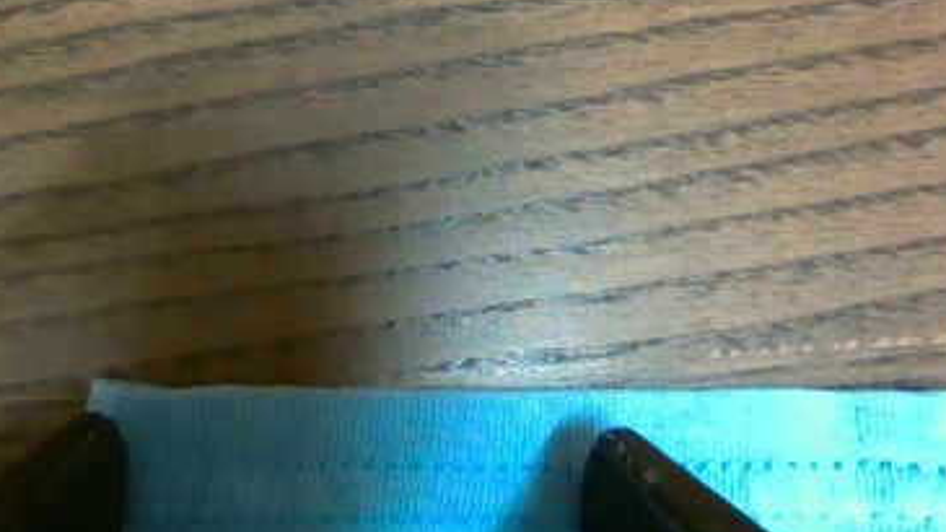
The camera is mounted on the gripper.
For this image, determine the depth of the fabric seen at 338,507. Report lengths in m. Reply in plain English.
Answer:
It's 0.100 m away.
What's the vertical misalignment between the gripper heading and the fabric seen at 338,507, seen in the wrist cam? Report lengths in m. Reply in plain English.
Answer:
0.009 m down.
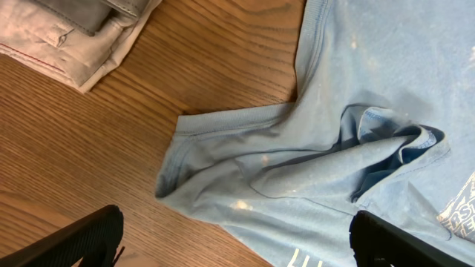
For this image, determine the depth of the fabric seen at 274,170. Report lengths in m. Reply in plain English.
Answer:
It's 0.228 m away.
